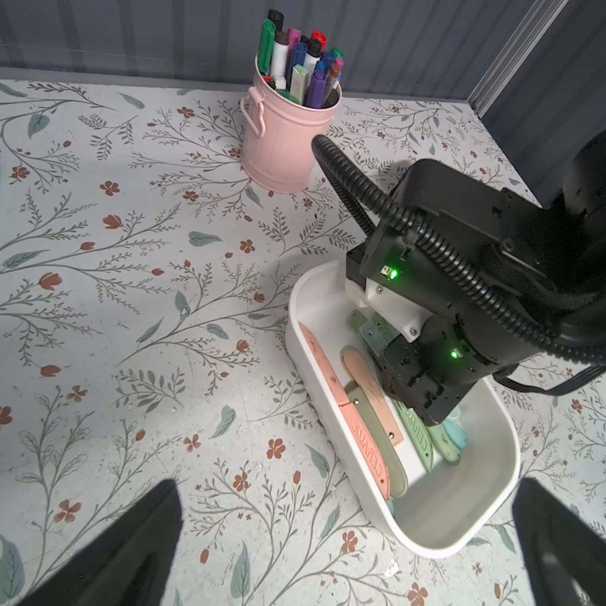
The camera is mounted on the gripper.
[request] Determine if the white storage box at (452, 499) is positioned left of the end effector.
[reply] nope
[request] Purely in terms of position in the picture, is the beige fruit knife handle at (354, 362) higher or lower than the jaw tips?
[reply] In the picture, the beige fruit knife handle at (354, 362) appears higher than the jaw tips.
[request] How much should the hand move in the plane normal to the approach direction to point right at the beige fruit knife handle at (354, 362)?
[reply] Shift 0.9 cm right and 12.6 cm down.
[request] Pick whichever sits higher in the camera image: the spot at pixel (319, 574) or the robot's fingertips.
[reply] In the camera image, the robot's fingertips appear higher than the spot at pixel (319, 574).
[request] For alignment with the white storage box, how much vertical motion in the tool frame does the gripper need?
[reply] Should be 20.5 cm down.
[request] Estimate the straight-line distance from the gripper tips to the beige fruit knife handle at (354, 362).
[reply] 26.3 cm from the fingertips.
